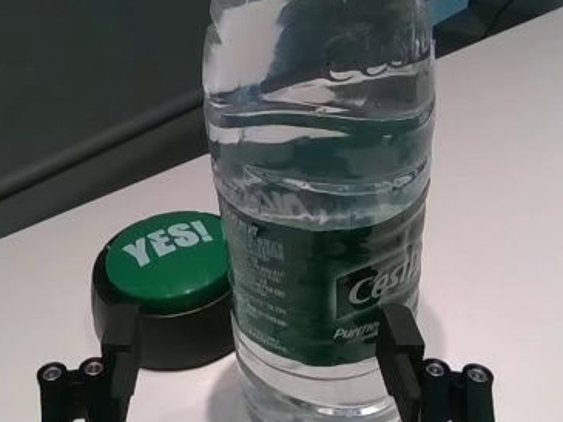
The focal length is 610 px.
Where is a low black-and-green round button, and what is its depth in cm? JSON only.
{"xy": [165, 279], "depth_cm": 26.9}
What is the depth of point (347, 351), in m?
0.177
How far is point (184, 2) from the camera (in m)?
0.749
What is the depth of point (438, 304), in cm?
29.1
